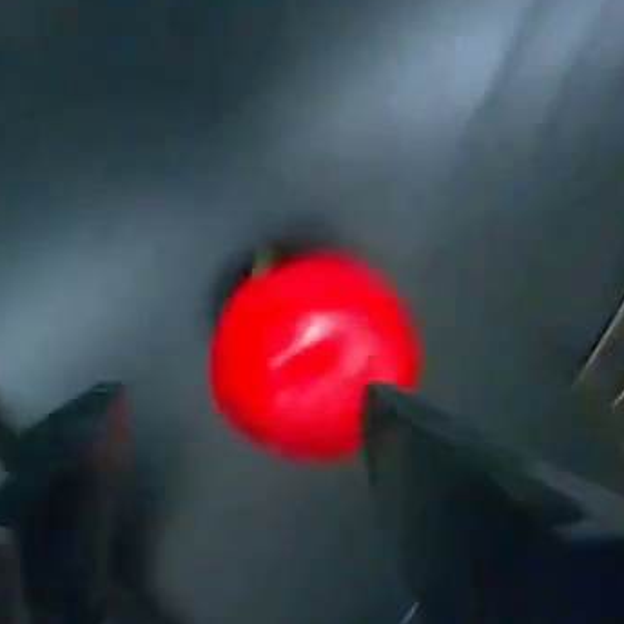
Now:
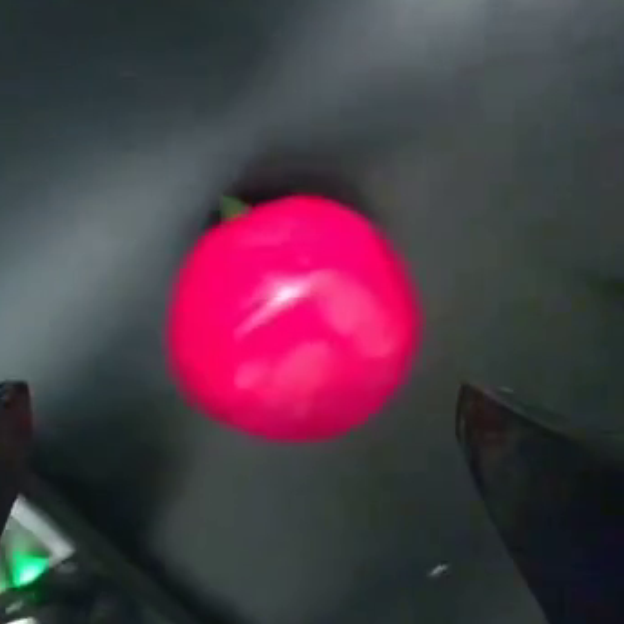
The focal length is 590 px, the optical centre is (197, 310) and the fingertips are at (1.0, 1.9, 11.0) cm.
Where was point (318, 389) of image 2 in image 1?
[337, 414]
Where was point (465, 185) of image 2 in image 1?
[453, 256]
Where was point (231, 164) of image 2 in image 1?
[256, 223]
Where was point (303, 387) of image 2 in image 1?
[326, 411]
